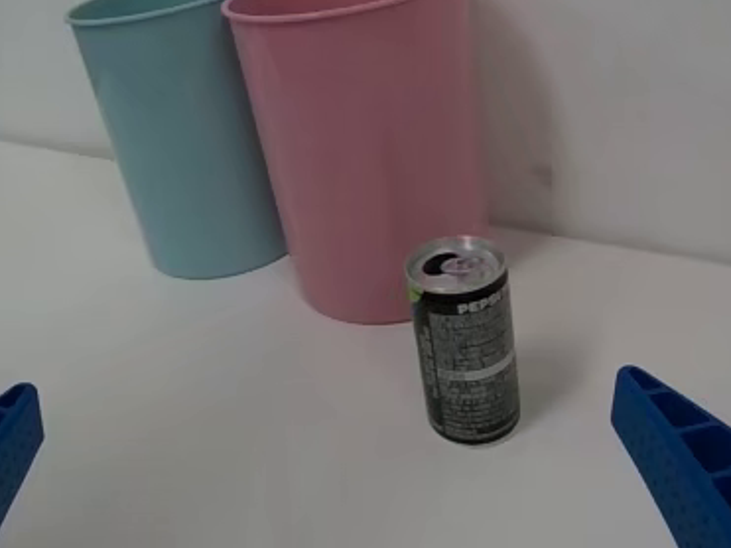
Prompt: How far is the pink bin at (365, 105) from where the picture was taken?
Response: Estimated at 46.7cm.

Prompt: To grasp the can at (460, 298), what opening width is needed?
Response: Probably around 4.8cm.

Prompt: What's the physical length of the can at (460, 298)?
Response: It measures roughly 11.2cm.

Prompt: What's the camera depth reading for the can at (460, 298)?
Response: Depth: 38.0cm.

